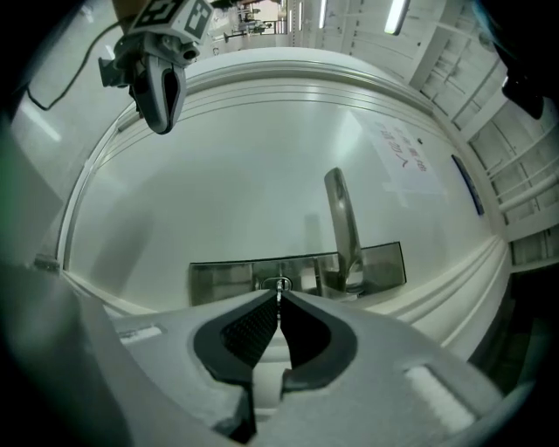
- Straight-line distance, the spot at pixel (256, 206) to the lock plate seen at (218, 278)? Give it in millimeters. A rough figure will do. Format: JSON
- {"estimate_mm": 115}
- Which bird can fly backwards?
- The hummingbird
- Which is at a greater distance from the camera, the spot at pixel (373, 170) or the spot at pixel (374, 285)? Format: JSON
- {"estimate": "spot at pixel (373, 170)"}
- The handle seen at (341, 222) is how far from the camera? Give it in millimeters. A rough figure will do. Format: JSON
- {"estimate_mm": 124}
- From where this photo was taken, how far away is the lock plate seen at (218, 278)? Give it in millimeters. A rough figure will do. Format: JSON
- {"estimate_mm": 159}
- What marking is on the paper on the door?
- It has reddish printed characters on it.
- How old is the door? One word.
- Unknown
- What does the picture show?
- A fisheye view from a gripper facing a white door with a metal handle, with another gripper visible at the upper left.
